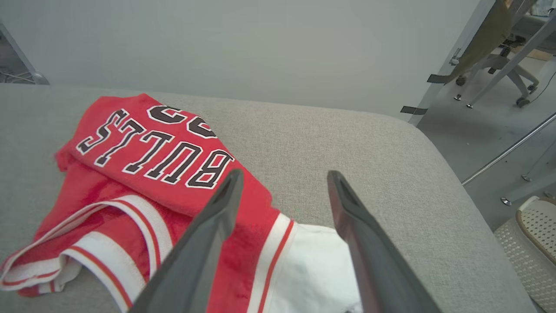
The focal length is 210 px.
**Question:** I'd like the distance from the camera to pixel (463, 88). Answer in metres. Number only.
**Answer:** 1.407

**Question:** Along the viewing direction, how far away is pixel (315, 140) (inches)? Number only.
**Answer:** 13.0

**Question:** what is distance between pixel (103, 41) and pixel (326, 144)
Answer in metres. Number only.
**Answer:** 0.654

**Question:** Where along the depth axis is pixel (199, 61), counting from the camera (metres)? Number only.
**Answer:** 0.555

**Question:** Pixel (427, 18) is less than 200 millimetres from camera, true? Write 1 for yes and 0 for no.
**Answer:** 0

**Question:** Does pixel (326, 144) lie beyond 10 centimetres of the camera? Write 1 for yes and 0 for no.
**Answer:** 1

